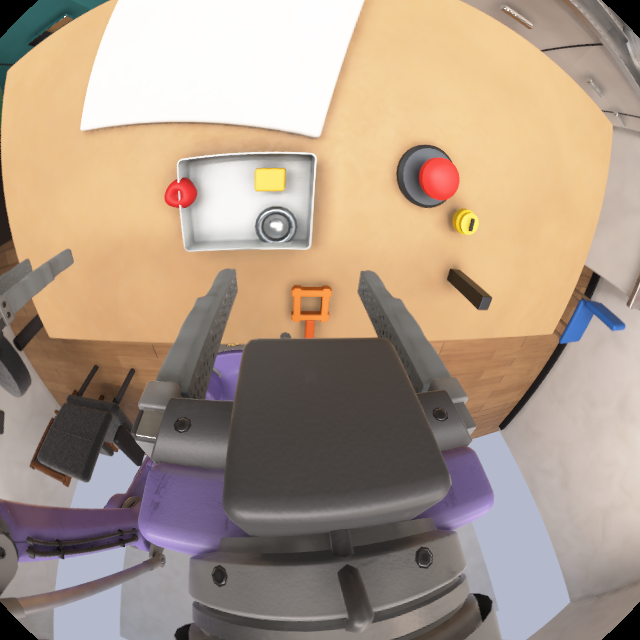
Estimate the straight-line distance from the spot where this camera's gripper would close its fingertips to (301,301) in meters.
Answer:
0.36

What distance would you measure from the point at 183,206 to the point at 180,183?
0.130 ft

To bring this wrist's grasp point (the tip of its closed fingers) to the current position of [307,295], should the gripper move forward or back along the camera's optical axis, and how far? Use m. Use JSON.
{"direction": "forward", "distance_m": 0.337}

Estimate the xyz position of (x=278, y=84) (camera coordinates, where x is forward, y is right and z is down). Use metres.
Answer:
(0.278, -0.065, -0.367)

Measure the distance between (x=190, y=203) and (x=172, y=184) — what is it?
4.6cm

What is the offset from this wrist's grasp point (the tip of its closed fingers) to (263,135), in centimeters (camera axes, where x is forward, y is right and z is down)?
(17.4, -7.9, -27.7)

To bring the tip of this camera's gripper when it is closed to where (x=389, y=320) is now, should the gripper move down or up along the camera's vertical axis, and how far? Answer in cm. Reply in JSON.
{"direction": "down", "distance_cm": 2.6}

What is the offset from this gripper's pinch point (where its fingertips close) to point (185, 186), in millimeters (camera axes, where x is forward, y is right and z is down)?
(164, -199, -185)

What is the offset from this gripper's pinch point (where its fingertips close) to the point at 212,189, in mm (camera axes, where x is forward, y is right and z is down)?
(212, -172, -199)

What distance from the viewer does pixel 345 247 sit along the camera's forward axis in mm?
472

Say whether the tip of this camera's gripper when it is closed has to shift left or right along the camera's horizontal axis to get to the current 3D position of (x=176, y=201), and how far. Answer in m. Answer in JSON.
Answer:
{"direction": "left", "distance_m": 0.217}

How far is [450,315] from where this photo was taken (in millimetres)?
595

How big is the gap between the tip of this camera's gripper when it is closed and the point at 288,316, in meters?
0.39

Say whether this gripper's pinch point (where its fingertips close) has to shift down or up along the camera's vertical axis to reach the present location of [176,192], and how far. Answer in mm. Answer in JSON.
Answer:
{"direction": "up", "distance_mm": 178}

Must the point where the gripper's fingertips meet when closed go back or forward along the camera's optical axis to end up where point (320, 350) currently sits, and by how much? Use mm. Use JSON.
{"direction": "back", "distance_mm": 118}

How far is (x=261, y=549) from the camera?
1.13 inches

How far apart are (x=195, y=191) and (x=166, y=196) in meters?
0.05

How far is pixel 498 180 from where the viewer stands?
1.318 feet

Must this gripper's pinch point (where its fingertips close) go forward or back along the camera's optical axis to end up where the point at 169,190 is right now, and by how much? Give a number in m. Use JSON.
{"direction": "forward", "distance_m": 0.157}

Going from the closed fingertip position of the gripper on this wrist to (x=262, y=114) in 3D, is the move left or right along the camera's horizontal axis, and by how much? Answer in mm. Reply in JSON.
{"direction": "left", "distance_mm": 76}
